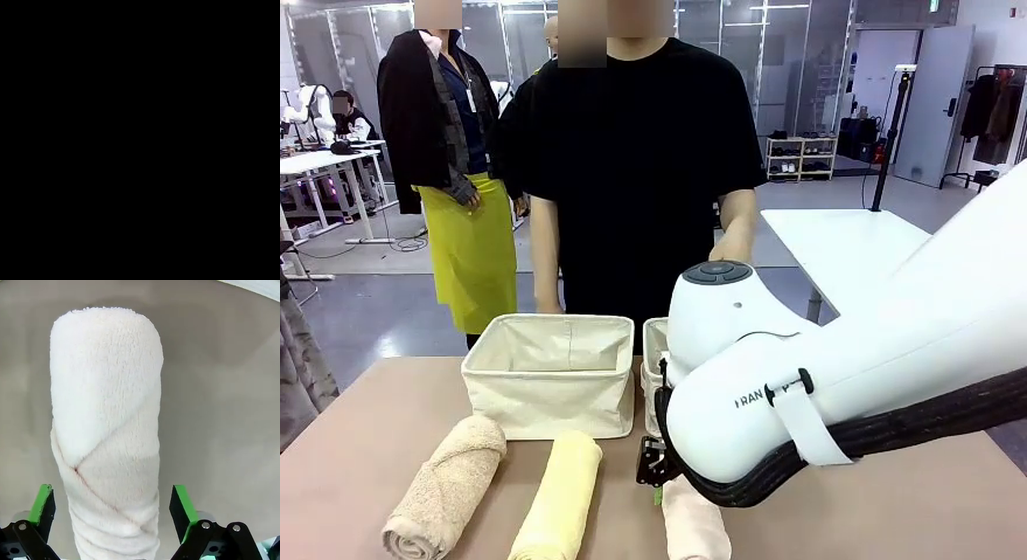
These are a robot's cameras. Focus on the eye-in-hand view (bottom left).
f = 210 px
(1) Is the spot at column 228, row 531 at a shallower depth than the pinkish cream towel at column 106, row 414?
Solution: yes
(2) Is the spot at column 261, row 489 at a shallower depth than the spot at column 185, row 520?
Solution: no
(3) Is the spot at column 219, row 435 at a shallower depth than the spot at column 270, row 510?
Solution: yes
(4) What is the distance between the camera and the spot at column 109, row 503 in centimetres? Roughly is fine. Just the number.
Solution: 13
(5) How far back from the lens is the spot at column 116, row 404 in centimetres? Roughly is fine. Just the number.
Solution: 11
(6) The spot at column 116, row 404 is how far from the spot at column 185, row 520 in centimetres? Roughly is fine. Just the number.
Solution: 7
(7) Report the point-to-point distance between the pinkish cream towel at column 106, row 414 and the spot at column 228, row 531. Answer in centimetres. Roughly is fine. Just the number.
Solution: 9
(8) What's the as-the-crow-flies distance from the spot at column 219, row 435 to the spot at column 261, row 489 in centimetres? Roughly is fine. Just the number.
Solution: 11
